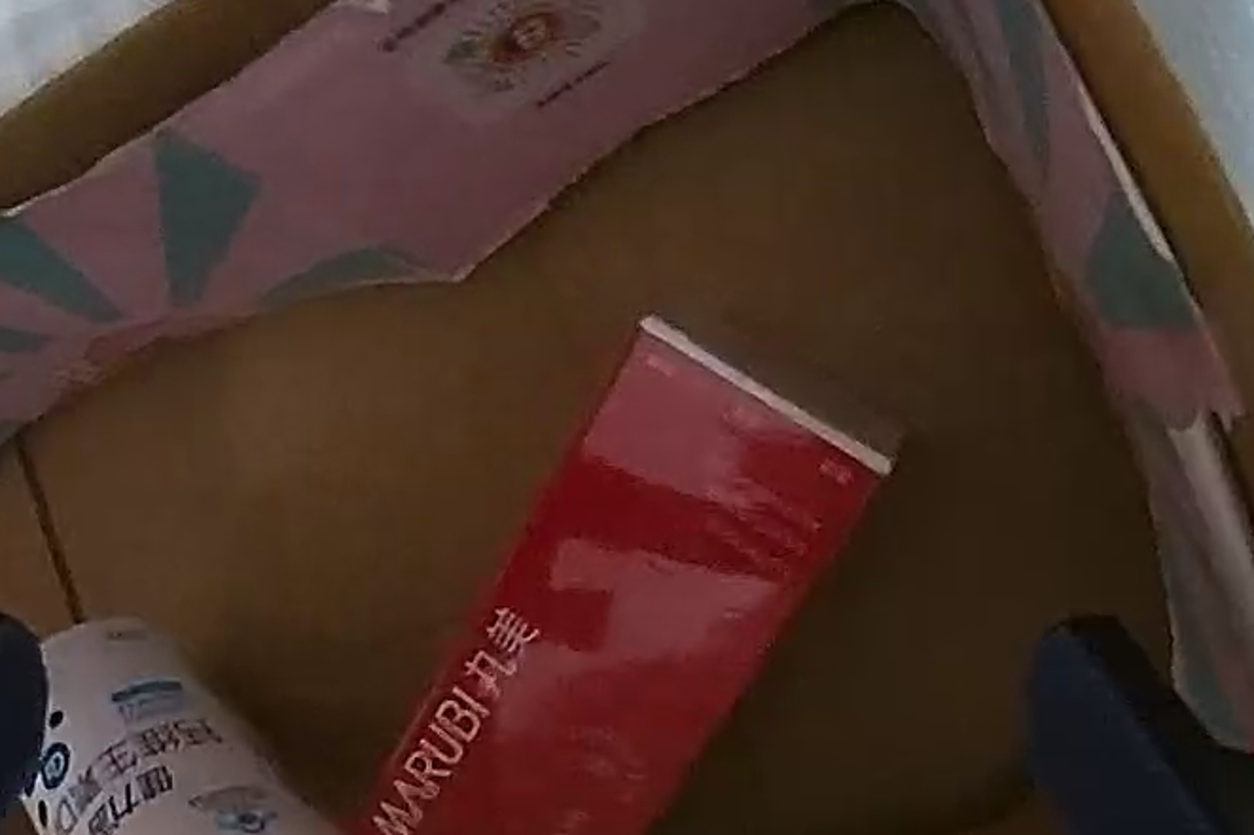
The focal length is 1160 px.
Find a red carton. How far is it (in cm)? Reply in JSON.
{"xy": [707, 500], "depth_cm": 15.6}
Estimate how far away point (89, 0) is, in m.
0.25
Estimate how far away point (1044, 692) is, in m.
0.10
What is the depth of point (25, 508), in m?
0.25
